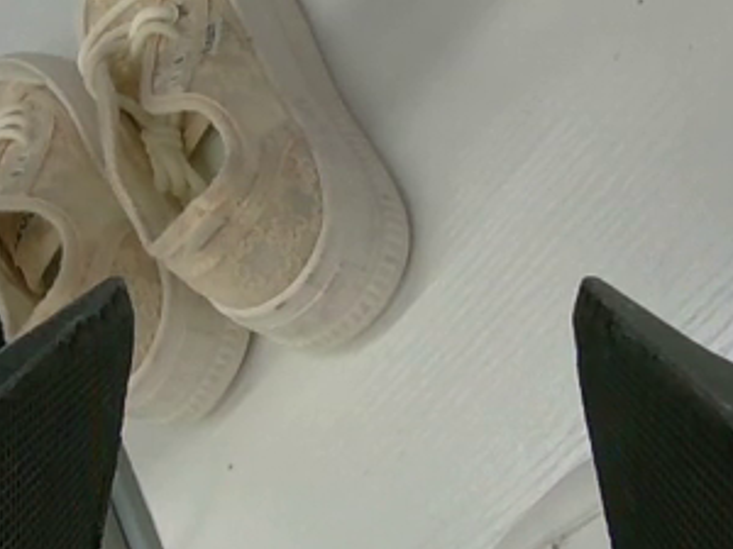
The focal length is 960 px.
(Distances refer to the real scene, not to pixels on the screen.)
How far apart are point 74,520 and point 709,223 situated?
23.3 cm

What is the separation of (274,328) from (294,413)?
0.05m

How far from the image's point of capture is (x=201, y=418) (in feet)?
1.38

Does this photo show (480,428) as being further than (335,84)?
No

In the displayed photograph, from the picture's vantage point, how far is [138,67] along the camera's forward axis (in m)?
0.39

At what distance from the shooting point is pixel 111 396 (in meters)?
0.14

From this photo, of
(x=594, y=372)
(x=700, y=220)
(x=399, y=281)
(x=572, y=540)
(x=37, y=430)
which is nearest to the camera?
(x=37, y=430)

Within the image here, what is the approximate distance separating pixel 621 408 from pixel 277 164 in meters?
0.23

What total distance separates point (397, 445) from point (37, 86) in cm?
26.3

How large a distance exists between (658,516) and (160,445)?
0.35 metres

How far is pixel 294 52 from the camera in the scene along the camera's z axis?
0.40 m

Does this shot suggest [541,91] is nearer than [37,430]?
No

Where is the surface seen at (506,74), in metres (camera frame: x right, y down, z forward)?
(0.054, -0.076, 0.358)

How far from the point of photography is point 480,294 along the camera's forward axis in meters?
0.35

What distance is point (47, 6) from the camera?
1.908 ft

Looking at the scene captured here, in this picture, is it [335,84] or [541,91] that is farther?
[335,84]

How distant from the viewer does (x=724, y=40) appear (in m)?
0.31

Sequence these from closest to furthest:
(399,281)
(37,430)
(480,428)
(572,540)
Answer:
(37,430), (572,540), (480,428), (399,281)

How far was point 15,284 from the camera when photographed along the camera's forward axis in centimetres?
40.4

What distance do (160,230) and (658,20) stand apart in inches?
7.53

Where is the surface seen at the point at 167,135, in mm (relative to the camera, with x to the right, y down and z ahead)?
(-79, -55, 374)

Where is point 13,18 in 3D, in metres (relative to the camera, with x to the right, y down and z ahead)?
(-0.230, -0.167, 0.605)

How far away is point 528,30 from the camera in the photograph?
35.6 centimetres
